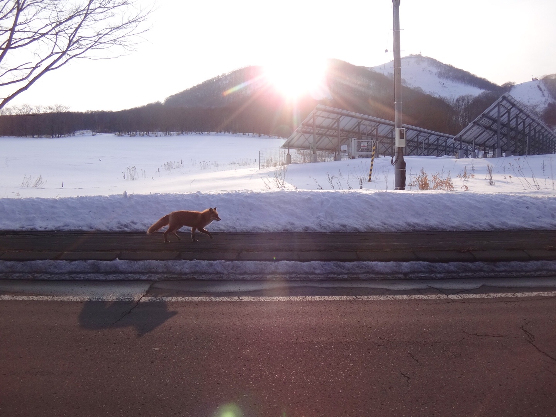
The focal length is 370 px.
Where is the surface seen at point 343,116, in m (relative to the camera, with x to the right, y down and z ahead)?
(6.11, -8.54, 33.91)

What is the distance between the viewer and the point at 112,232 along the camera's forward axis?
8.05 m

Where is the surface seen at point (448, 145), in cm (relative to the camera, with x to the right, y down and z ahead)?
(2827, -1049, 6075)

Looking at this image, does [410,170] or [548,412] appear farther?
[410,170]

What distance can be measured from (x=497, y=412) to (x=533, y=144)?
218 feet

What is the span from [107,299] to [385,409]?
3.65m

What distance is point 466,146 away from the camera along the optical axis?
57562 millimetres

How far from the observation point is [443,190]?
36.8ft

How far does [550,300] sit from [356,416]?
139 inches

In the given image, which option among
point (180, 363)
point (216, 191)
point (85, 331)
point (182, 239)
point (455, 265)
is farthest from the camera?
point (216, 191)

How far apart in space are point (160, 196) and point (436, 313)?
743cm

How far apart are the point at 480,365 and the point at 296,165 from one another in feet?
82.5

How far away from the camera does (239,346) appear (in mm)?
3518

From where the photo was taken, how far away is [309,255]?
6.38m

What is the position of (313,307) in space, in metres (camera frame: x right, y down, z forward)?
(0.43, 1.19, 4.40)

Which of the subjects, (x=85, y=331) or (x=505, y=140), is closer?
(x=85, y=331)

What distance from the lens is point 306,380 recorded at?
117 inches

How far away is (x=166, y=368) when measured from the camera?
3.16 metres

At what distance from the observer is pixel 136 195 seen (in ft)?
31.3

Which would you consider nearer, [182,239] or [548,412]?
[548,412]

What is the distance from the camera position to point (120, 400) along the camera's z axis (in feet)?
9.10

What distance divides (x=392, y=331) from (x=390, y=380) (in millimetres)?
867

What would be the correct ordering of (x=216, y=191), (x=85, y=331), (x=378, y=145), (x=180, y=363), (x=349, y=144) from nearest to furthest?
(x=180, y=363) → (x=85, y=331) → (x=216, y=191) → (x=349, y=144) → (x=378, y=145)
